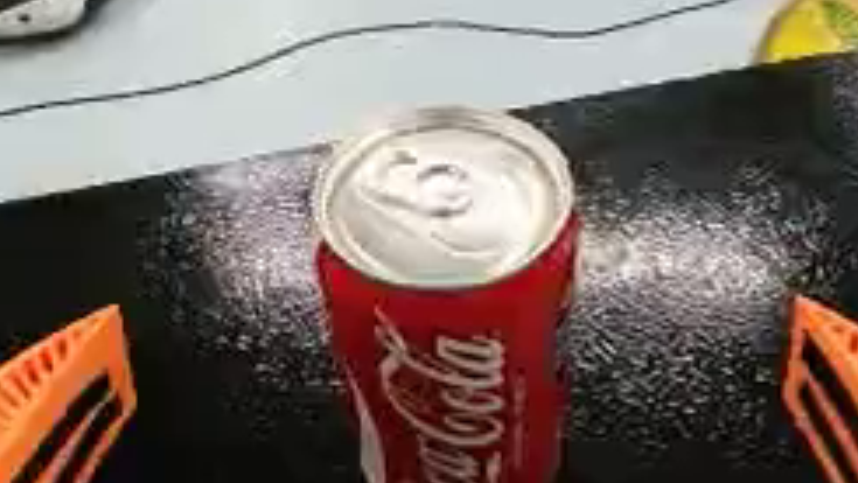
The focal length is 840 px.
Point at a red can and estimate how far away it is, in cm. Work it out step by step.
Pixel: (443, 211)
Opposite edges: (327, 322), (558, 322)
Span in the image = 558 − 327 = 231 px
Physical span ≈ 4.8 cm
Distance = focal length × physical span / span in the image = 840 × 4.8 / 231 = 17.5 cm
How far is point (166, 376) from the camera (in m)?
0.260
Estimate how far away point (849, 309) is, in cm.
27.0
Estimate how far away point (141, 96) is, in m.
1.707
